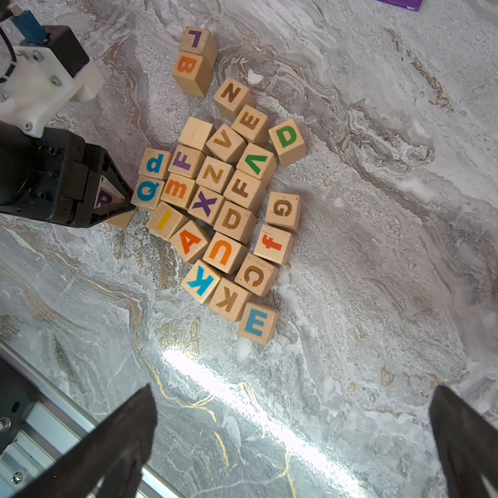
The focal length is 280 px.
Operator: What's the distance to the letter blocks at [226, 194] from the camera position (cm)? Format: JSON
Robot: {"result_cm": 28.0}
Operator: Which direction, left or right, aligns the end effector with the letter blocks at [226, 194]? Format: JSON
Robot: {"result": "left"}
